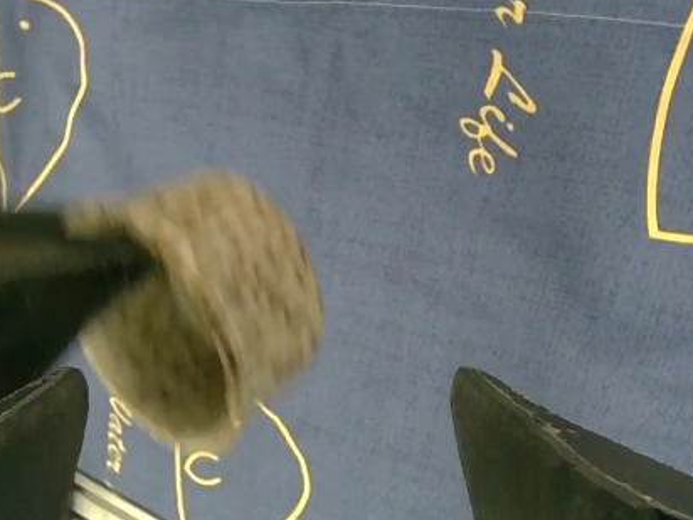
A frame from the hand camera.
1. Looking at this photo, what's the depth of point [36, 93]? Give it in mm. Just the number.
476
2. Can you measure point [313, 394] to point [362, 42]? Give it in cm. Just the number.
21.3
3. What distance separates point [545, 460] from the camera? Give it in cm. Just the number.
9.9
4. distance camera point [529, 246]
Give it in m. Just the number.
0.344
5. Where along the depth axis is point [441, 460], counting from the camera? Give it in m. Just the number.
0.390
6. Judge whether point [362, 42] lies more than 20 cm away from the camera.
Yes
